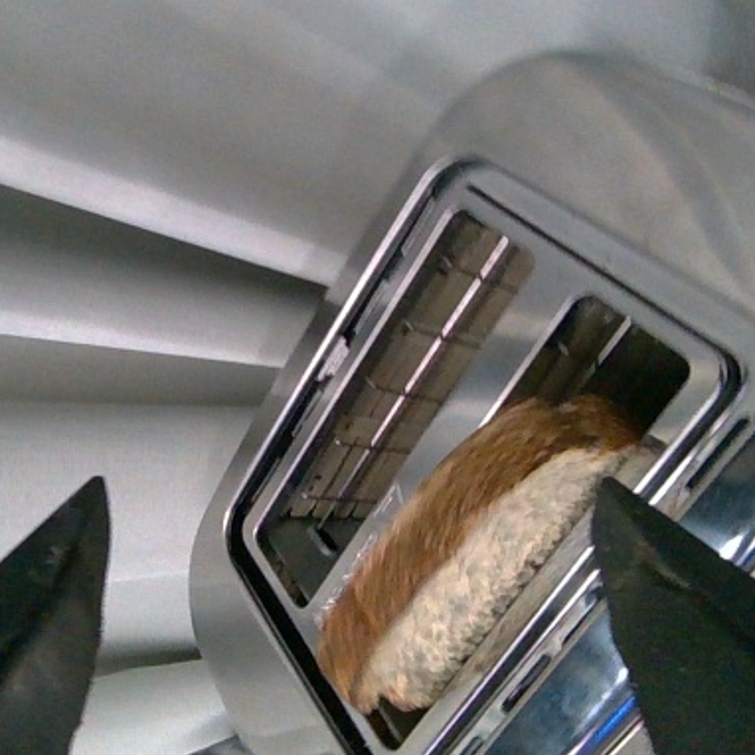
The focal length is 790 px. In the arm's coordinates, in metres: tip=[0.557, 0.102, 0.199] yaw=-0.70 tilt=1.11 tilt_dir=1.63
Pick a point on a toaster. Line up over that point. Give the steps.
Toaster: at (615, 232)
Where the gripper would land: (747, 490)
Error right in the picture: about -0.027 m
Error up in the picture: about 0.065 m
Picture right, in the arm's axes = (cos(yaw), sin(yaw)) = (cos(-0.70), sin(-0.70)) = (0.765, -0.644)
Picture up, in the arm's axes = (-sin(yaw), cos(yaw)) = (0.644, 0.765)
Move = error right * picture right + error up * picture up = -0.027 * (0.765, -0.644) + 0.065 * (0.644, 0.765) = (0.021, 0.067) m
Goal = tip + move = (0.557, 0.102) + (0.021, 0.067) = (0.578, 0.169) m
Distance to move = sqrt(0.021^2 + 0.067^2) = 0.070 m
Already lined up (within 0.02 m)? 0.070 >= 0.02, so no
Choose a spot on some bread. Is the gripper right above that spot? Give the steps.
Bread: at (471, 538)
Where the gripper would land: (747, 490)
Error right in the picture: about -0.065 m
Error up in the picture: about -0.014 m
Picture right, in the arm's axes = (cos(yaw), sin(yaw)) = (cos(-0.70), sin(-0.70)) = (0.765, -0.644)
Picture up, in the arm's axes = (-sin(yaw), cos(yaw)) = (0.644, 0.765)
Move = error right * picture right + error up * picture up = -0.065 * (0.765, -0.644) + (-0.014) * (0.644, 0.765) = (-0.059, 0.031) m
Goal = tip + move = (0.557, 0.102) + (-0.059, 0.031) = (0.498, 0.133) m
Distance to move = sqrt((-0.059)^2 + 0.031^2) = 0.067 m
Lined up (within 0.02 m)? 0.067 >= 0.02, so no
